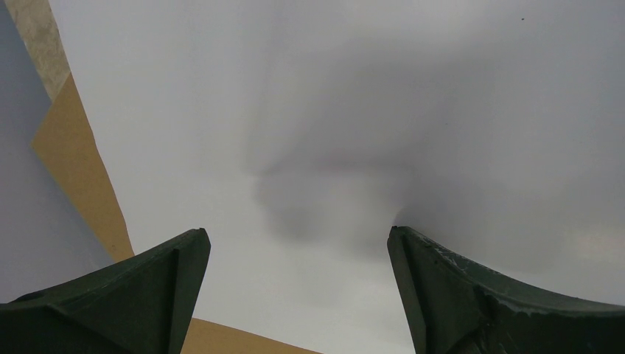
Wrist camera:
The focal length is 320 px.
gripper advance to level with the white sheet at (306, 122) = 4 cm.
